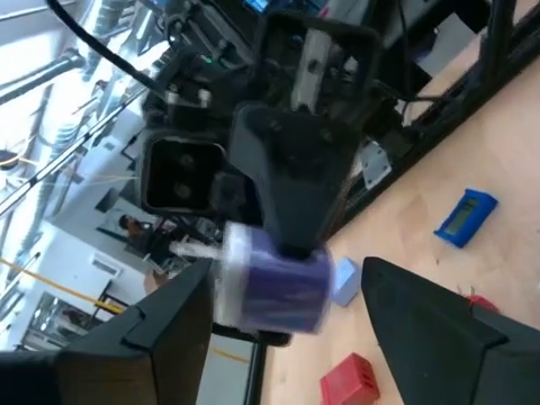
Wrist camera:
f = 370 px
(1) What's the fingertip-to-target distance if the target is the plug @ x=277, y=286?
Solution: 0.7 cm
